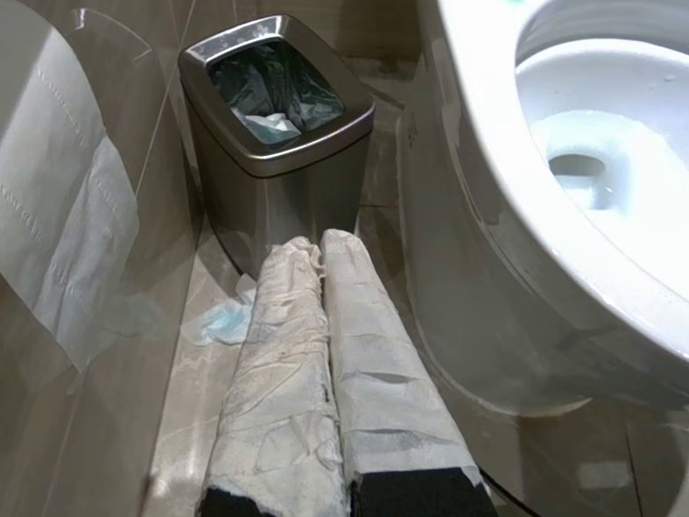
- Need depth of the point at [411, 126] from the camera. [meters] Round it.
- 0.98 m
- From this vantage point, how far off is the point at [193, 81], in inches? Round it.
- 26 in
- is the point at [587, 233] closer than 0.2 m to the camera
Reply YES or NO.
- NO
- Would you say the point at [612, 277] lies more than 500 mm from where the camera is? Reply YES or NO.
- NO
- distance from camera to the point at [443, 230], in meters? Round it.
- 0.77 m
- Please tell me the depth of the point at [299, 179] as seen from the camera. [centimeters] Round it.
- 66 cm
